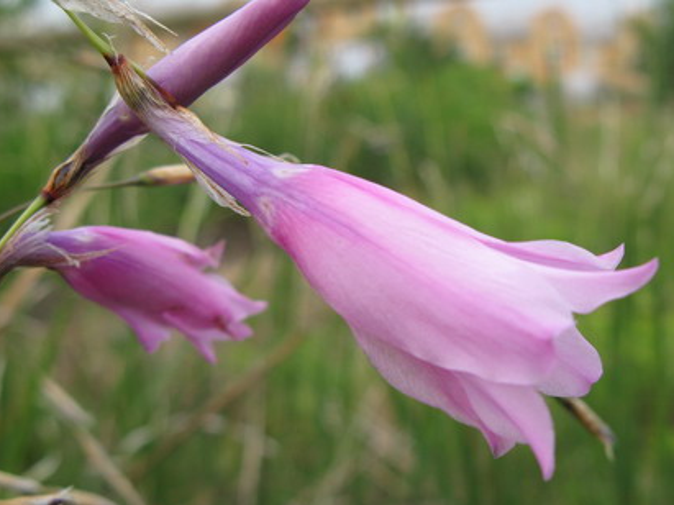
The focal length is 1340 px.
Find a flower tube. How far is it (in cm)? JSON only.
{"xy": [417, 279], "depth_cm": 10.1}
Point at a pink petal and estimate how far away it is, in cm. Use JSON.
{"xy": [471, 400], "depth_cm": 10.4}
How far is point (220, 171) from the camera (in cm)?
10.7
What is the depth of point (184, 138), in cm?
10.5
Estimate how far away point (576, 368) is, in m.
0.110
